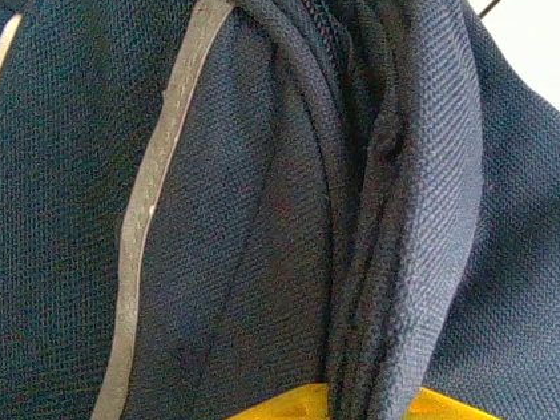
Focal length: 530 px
From the camera's viewpoint, is the surface at <393, 382> closer in than the surface at <156, 237>?
yes
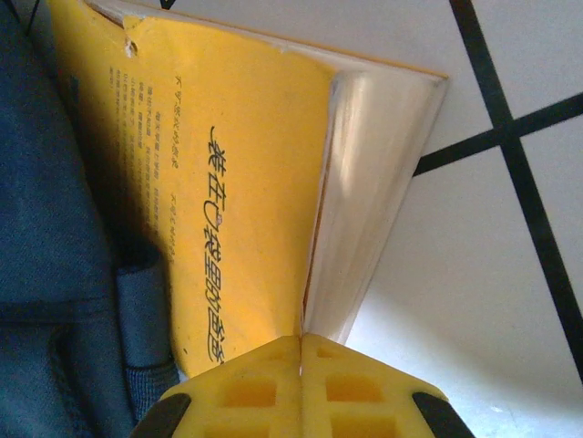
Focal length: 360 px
From the camera's viewpoint, is the surface at <220, 245> closer in than the surface at <247, 389>?
no
